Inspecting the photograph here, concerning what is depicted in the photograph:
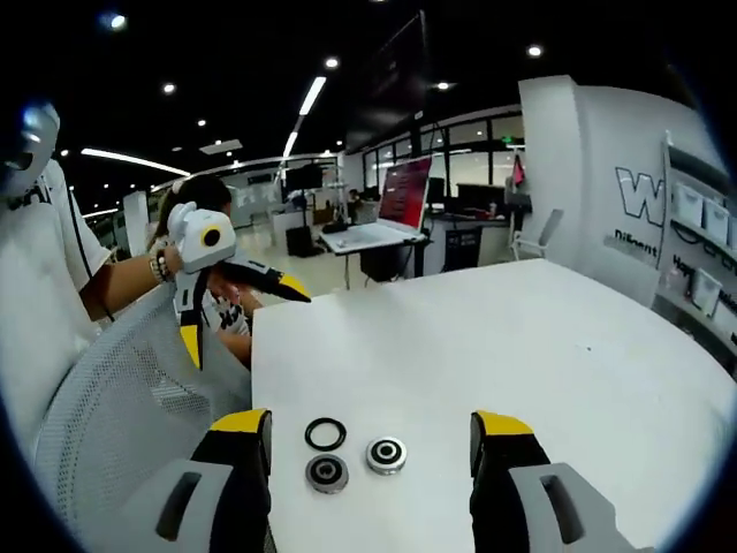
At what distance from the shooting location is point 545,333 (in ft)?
1.320

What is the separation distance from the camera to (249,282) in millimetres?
290

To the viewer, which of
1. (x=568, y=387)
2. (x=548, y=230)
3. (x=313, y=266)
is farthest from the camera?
(x=313, y=266)

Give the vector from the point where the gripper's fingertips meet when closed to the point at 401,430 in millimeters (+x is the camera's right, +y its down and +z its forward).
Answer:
(31, 99, 128)

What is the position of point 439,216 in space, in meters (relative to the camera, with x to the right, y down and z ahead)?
(0.601, -0.684, 2.028)

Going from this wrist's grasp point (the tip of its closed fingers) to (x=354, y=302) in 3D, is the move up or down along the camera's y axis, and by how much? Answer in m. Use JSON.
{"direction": "up", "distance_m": 0.041}

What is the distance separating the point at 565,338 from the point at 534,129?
2337 mm

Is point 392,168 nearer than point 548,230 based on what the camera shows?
Yes

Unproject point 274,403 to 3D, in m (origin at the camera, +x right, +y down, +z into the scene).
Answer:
(-0.130, 0.149, 0.287)

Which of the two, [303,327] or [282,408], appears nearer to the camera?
[282,408]

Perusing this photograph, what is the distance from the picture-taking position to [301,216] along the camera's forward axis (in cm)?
329.9

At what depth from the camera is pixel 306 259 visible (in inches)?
120.64

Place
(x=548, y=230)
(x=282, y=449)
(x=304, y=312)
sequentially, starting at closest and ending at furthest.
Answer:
(x=282, y=449) → (x=304, y=312) → (x=548, y=230)

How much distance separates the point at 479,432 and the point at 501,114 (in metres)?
3.670

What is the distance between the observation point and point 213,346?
286 millimetres

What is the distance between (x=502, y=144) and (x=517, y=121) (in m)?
0.425

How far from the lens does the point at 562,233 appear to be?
1.550m

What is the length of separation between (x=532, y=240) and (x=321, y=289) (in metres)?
2.040

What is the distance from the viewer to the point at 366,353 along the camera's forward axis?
38.9 cm

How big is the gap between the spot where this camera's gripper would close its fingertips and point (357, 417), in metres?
0.173

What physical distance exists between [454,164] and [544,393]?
3.969 meters

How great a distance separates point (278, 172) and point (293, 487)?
504.0 centimetres

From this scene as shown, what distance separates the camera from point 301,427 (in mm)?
255

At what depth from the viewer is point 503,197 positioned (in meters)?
2.252

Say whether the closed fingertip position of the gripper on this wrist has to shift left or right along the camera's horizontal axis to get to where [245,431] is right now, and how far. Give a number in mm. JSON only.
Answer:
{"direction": "left", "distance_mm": 74}

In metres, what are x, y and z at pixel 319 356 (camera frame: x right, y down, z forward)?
(-0.084, 0.102, 0.380)
